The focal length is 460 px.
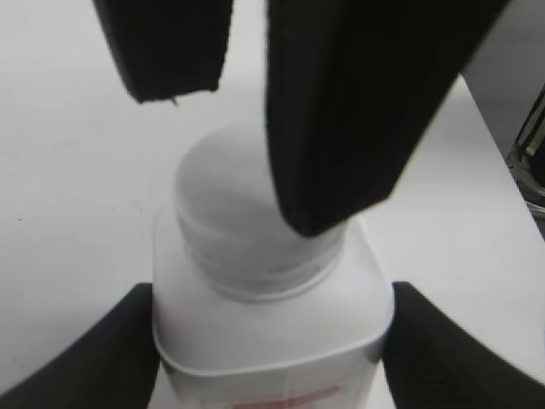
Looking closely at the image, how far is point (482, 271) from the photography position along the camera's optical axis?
194mm

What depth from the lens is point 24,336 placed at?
6.81 inches

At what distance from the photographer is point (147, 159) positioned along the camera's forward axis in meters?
0.234

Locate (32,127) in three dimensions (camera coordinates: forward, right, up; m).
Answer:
(0.251, -0.132, 0.042)

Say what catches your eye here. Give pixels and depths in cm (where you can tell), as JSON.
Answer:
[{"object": "bottle", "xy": [272, 334], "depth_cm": 10.5}, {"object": "cap", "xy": [229, 212]}]

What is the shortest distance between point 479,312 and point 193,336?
0.124 m

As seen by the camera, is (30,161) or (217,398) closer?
(217,398)

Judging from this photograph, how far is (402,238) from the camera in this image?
0.672 ft

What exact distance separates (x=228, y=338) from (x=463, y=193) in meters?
0.158

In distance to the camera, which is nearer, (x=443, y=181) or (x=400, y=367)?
(x=400, y=367)

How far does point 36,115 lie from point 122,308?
19.7cm

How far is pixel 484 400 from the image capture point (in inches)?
2.87

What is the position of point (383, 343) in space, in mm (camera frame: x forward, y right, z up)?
(113, 27, -33)

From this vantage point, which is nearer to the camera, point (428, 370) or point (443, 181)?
point (428, 370)

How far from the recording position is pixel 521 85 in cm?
64.4

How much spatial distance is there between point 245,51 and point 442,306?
20.4 centimetres

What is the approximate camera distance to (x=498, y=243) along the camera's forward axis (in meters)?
0.203

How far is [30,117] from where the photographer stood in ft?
0.841
